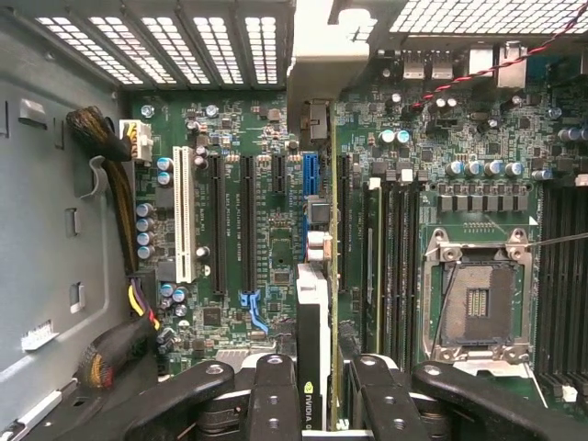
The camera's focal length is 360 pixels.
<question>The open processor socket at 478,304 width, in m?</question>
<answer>0.08 m</answer>
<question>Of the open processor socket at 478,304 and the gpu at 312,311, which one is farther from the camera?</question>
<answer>The open processor socket</answer>
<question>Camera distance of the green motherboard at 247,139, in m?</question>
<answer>0.24 m</answer>
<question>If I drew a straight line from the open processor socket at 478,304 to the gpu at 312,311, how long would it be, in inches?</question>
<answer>7 in</answer>
